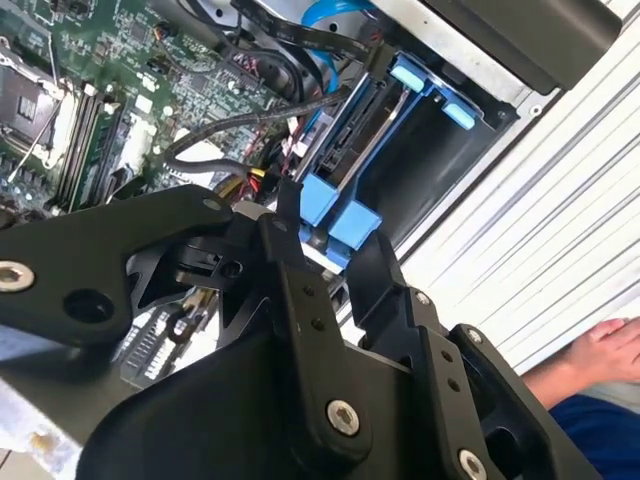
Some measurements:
Q1. Identify whichever of point x=357, y=210 and point x=397, y=354 lies farther from the camera.
A1. Point x=357, y=210.

Q2. Which lies at the greater depth: point x=511, y=272 or point x=610, y=367?
A2. Point x=610, y=367.

Q3. Is point x=620, y=126 less than 26 inches out from the lens? (Y/N)
A3. Y.

Q4. Distance between point x=397, y=354 and point x=610, y=367 please
No need to be exact. Spell it out.
A4. Twenty-five inches.

Q5. Estimate the distance from the camera to point x=96, y=182. No need to be exact. Spell it out.
A5. Fifteen inches.

Q6. Depth estimate for point x=81, y=242, please. No need to be exact. Spell it out.
A6. Three inches.

Q7. Quick check: how far is point x=511, y=272 from point x=357, y=210? No need to be exact. Spell it out.
A7. Ten inches.

